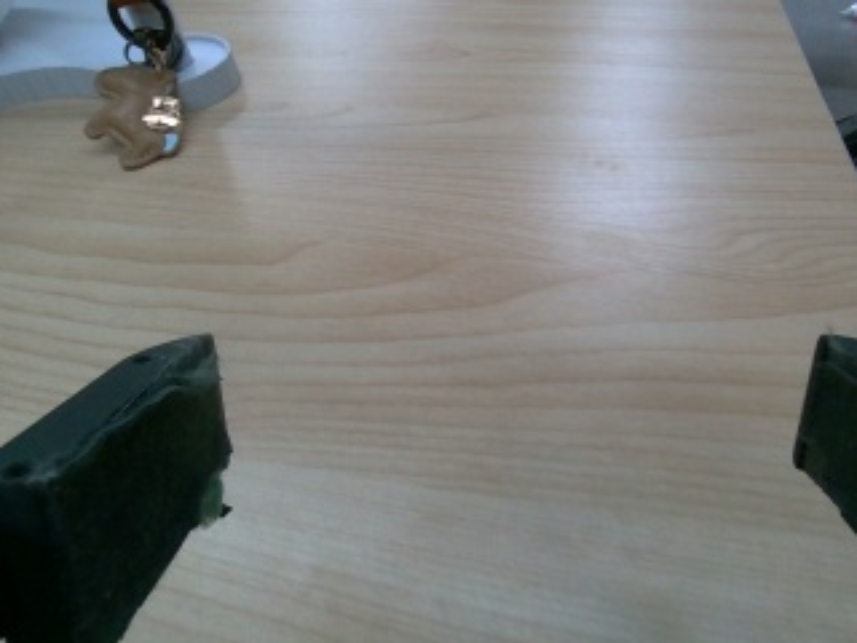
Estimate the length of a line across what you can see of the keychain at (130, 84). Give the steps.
True size ≈ 3.4 cm
Opposite edges: (97, 84), (175, 84)
Apparent size = 175 - 97 = 78 px
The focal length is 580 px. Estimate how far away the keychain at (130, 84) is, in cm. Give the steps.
Depth = focal length × true size / apparent size = 580 × 3.4 / 78 = 25.3 cm
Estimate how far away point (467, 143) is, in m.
0.25
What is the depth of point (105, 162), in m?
0.26
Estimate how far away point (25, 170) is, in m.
0.25
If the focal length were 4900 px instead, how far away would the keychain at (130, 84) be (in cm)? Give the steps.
Depth = focal length × true size / apparent size = 4900 × 3.4 / 78 = 213.6 cm
